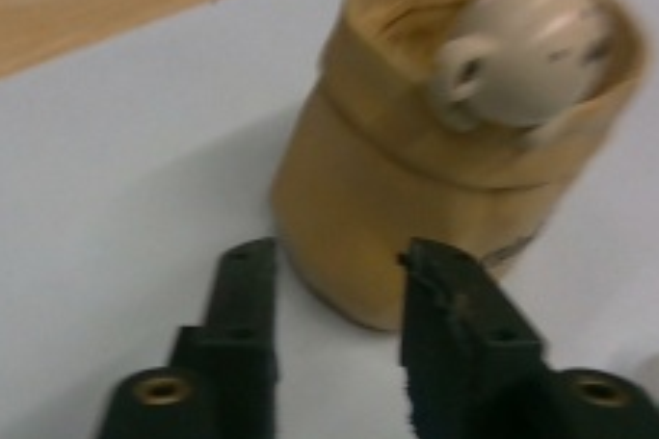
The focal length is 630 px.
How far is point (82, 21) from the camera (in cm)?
27.8
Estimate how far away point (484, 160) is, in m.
0.129
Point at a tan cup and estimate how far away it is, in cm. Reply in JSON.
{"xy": [388, 177], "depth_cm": 14.1}
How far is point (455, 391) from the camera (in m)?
0.080
